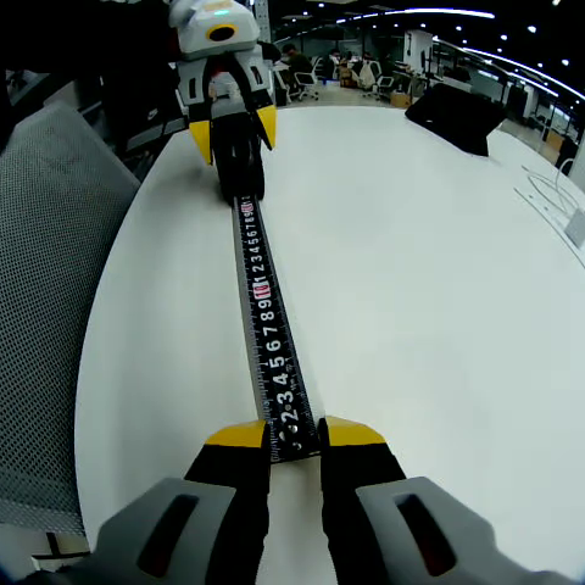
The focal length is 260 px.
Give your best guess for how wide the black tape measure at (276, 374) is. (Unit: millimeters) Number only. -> 25
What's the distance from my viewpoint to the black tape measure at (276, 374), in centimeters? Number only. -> 13.5
